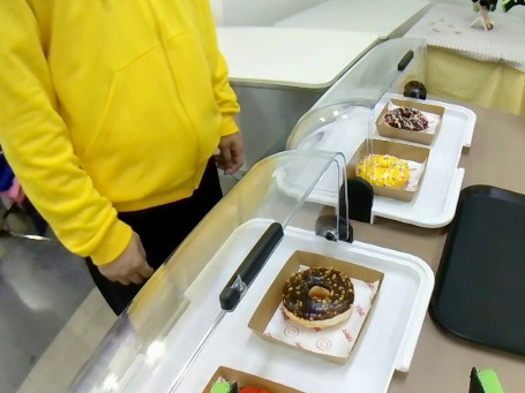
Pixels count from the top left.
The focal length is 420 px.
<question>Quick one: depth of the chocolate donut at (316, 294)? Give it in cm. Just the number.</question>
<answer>52.9</answer>
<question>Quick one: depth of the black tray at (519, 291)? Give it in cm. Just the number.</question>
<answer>55.9</answer>
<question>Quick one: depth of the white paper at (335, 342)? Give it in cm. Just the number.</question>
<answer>50.4</answer>
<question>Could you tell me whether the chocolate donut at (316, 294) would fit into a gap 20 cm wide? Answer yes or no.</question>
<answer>yes</answer>
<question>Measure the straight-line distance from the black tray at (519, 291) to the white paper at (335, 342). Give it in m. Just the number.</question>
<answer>0.281</answer>
